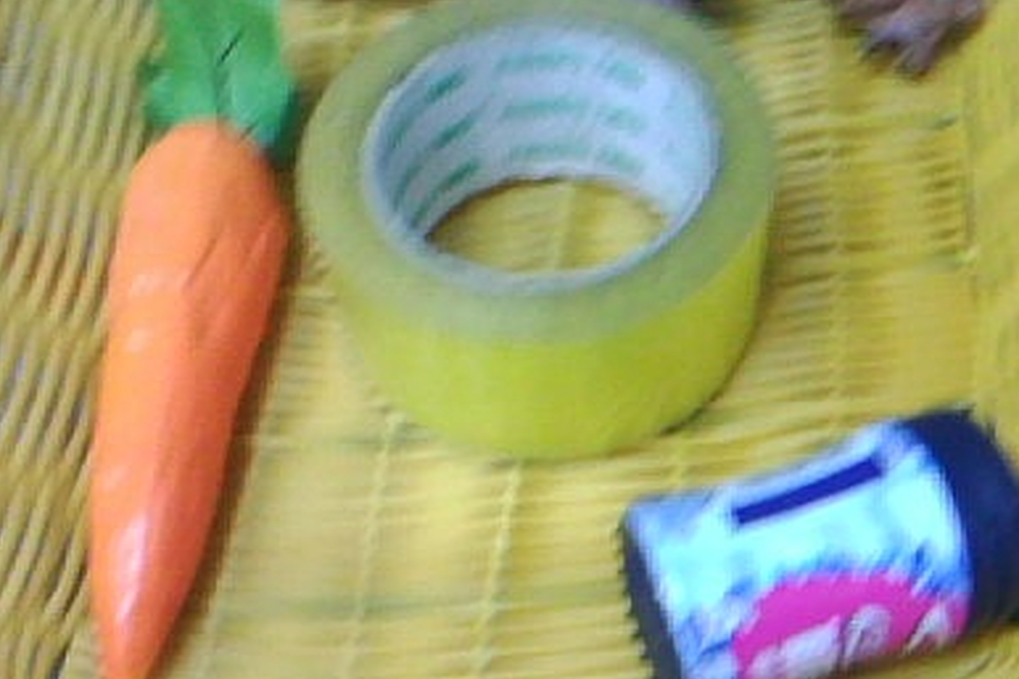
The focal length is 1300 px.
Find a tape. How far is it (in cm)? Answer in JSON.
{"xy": [508, 85], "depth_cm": 33.6}
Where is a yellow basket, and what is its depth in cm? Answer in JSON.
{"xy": [1015, 236], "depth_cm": 33.2}
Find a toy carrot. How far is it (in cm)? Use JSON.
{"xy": [204, 217], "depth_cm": 31.8}
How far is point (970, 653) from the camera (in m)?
0.28
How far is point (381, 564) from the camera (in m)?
0.31
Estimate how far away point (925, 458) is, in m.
0.26
